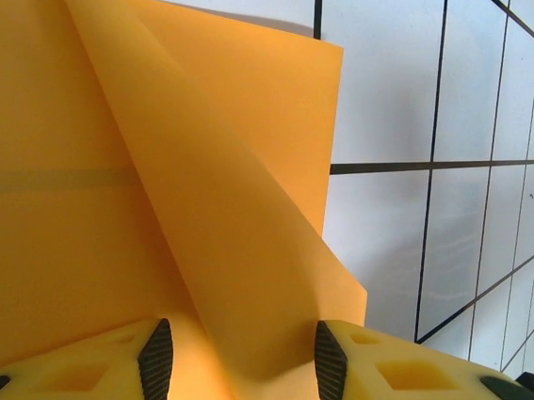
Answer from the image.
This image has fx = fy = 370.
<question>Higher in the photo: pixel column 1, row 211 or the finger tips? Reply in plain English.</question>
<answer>In the photo, pixel column 1, row 211 appears higher than the finger tips.</answer>
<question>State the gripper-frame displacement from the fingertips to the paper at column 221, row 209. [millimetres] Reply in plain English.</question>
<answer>Approximately 5 mm left, 31 mm up and 10 mm forward.</answer>
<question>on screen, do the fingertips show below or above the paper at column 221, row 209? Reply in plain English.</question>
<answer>In the shot, the fingertips are below the paper at column 221, row 209.</answer>
